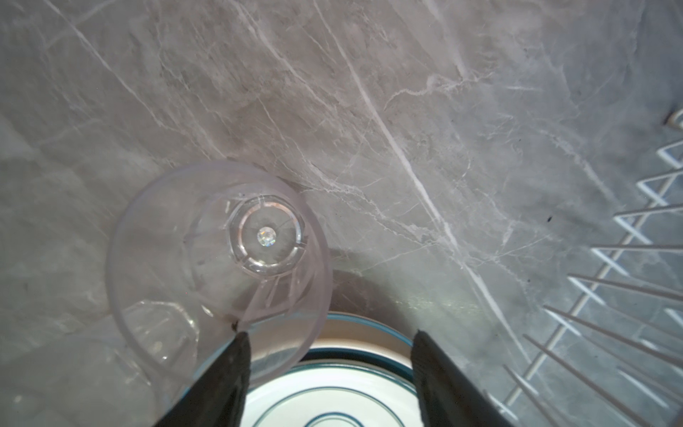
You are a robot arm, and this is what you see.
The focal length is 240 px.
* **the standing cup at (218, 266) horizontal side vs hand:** left
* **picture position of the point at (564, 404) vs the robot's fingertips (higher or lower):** lower
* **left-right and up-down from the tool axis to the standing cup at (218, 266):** 8.3 centimeters left, 2.7 centimeters down
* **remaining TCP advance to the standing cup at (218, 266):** 8.0 centimeters
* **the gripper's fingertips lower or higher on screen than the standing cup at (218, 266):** lower
